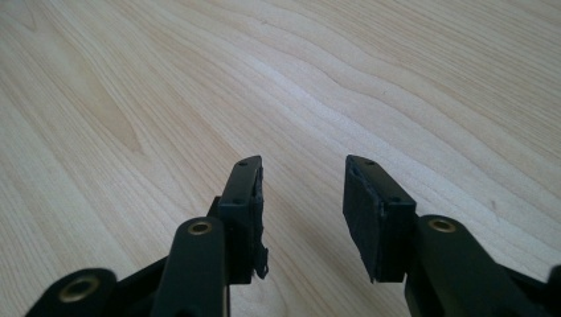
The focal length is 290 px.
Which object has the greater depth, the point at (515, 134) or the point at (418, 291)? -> point at (515, 134)
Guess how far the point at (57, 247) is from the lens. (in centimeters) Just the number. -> 15.0
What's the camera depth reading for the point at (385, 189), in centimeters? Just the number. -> 7.5
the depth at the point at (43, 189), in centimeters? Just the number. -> 16.3
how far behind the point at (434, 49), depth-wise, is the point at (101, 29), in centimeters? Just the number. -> 3.6
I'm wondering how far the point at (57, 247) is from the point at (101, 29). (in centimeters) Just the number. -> 14.9
